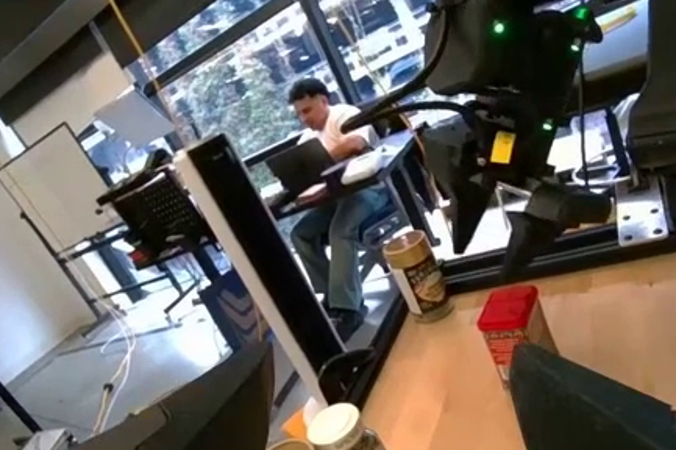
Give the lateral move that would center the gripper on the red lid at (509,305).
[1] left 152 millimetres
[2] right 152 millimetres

[2]

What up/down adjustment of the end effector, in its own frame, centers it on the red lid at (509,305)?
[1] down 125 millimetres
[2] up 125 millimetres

[1]

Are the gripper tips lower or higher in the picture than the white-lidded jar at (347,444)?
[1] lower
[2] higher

[2]

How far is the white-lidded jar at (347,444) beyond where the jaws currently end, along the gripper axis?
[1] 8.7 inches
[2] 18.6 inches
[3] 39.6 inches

[1]

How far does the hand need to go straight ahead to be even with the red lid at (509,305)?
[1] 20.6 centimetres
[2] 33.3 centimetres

[2]

